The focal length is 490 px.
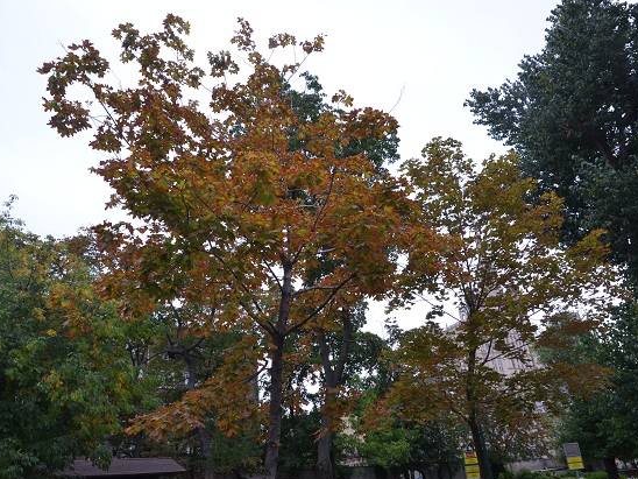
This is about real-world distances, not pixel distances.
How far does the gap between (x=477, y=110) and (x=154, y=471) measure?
20264mm

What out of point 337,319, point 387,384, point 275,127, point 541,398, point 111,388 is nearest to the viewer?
point 275,127

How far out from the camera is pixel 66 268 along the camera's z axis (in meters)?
14.9

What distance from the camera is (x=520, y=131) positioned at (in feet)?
62.8

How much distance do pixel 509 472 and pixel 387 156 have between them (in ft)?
95.3

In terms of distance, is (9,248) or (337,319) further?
(9,248)

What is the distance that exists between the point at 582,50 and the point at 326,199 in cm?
1377

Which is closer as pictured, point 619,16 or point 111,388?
point 111,388

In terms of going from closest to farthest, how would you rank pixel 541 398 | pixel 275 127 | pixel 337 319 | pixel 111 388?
pixel 275 127 < pixel 337 319 < pixel 541 398 < pixel 111 388

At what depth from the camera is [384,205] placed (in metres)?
6.19

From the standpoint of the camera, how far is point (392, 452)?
29172 millimetres

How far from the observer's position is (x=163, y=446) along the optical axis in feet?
93.9

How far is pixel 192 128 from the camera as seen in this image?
709cm

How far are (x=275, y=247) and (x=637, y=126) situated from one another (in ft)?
51.8

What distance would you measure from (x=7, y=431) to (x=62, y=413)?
123cm

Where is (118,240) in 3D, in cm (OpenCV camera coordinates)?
(-250, 1, 609)

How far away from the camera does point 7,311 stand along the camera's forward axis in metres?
11.7

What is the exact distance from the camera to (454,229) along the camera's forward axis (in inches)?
477

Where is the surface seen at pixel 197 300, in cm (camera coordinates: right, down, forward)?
(-169, 84, 681)

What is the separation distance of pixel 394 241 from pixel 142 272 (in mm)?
3328

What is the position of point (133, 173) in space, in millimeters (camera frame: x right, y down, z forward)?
(-1950, -697, 5147)

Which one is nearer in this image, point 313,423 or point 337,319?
point 337,319

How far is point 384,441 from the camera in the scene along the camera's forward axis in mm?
30436
